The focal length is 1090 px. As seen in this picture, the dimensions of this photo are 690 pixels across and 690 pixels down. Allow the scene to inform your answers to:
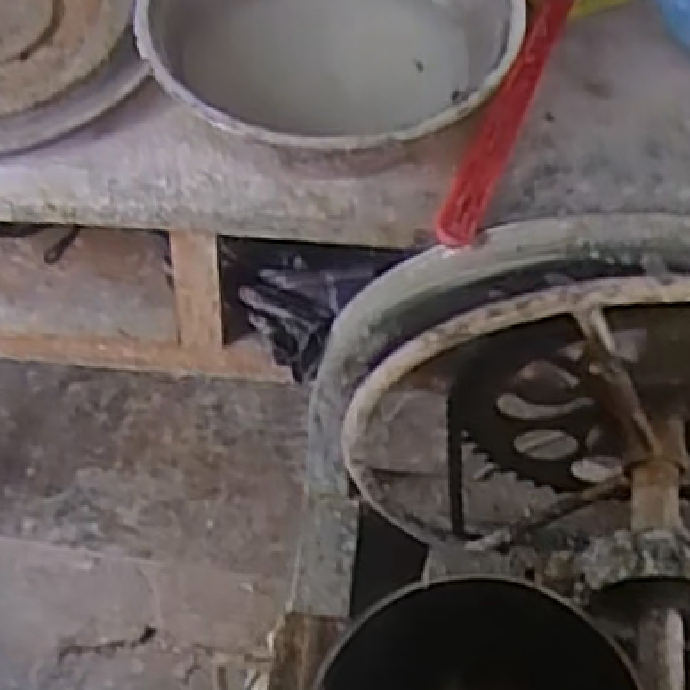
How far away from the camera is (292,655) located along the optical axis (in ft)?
1.817

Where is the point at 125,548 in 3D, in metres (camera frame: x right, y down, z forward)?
(-0.253, 0.234, 1.227)

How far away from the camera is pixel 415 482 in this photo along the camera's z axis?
80.7 cm

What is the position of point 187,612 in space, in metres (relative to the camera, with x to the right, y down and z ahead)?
(-0.178, 0.303, 1.204)

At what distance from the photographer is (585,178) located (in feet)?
1.926

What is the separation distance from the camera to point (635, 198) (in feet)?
1.944

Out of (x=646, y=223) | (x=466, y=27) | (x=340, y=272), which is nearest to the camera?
(x=646, y=223)

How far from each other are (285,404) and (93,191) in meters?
0.757

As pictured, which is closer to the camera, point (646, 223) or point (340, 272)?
point (646, 223)

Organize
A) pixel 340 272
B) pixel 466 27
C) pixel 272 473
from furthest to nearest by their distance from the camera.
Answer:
pixel 272 473 → pixel 340 272 → pixel 466 27

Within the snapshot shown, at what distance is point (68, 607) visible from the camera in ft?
3.982

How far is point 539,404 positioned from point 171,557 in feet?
2.504

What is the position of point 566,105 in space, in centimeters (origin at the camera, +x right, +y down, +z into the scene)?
(11.8, -12.8, 62.9)

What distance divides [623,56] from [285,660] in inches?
15.24

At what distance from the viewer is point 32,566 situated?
3.996 feet

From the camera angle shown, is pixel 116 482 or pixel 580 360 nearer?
pixel 580 360

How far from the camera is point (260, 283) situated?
2.289 feet

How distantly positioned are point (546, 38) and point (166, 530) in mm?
762

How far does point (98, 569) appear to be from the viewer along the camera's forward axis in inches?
48.02

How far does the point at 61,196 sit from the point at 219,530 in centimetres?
74.1

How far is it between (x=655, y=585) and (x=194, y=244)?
0.322 m

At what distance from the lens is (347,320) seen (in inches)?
24.62

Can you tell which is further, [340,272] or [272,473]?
[272,473]
